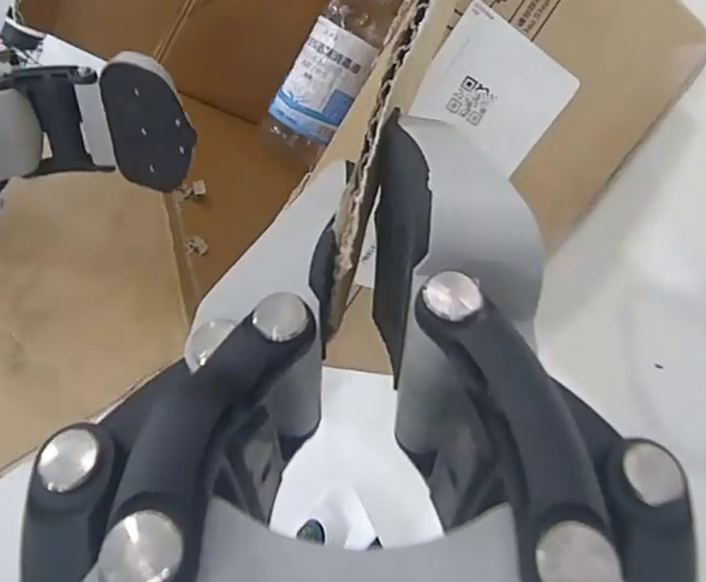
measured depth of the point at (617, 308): 27.9 cm
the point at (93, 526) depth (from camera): 7.1 cm
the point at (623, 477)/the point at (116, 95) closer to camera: The point at (623, 477)
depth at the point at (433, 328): 8.5 cm
